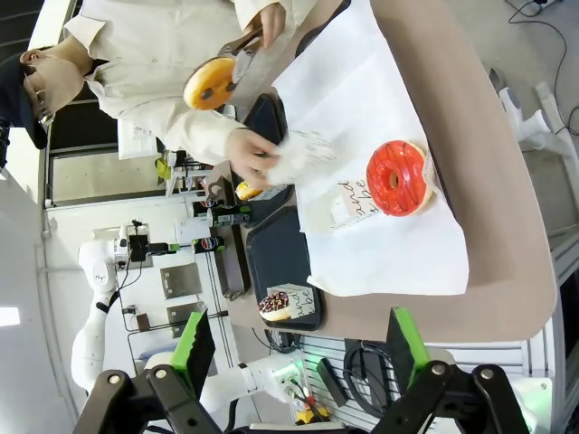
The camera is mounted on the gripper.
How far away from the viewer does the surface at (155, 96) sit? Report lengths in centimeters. 68.0 centimeters
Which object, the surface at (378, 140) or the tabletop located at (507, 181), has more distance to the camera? the surface at (378, 140)
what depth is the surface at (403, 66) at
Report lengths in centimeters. 37.7 centimeters
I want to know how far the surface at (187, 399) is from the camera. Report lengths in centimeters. 8.6 centimeters
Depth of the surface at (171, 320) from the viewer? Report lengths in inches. 164.6 inches
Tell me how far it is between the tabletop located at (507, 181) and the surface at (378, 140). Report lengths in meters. 0.183 meters
